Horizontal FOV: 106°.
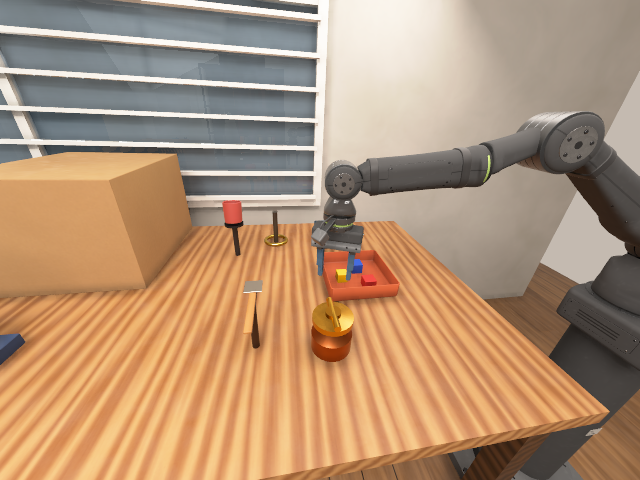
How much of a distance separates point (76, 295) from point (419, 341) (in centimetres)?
98.6

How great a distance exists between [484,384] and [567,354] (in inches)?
15.68

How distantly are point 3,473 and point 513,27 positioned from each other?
205.4cm

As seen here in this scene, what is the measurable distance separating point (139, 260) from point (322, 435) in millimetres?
682

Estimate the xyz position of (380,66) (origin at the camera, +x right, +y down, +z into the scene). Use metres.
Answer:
(0.275, -0.788, 1.104)

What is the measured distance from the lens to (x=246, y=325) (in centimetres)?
46.8

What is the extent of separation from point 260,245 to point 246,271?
19.9 centimetres

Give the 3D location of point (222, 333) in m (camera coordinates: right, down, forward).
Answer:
(-0.248, 0.238, 0.618)

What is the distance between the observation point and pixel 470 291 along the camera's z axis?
0.814 metres

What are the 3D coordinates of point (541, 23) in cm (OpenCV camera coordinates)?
(103.1, -100.8, 113.2)

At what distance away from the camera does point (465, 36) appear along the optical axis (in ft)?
3.628

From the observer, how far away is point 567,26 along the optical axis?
1155mm

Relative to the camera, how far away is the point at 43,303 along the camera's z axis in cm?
68.7

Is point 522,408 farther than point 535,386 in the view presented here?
No

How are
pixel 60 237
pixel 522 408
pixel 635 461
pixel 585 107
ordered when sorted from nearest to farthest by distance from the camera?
pixel 522 408, pixel 60 237, pixel 635 461, pixel 585 107

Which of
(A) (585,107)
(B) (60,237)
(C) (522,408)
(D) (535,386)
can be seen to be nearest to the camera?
(C) (522,408)

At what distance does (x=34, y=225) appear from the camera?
2.060 ft

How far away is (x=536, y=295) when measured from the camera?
200.8cm

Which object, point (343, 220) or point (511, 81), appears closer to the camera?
point (343, 220)

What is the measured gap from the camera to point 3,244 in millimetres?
636

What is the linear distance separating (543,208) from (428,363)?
170.4 centimetres

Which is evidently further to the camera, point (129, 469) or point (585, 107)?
point (585, 107)

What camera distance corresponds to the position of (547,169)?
1.456 feet
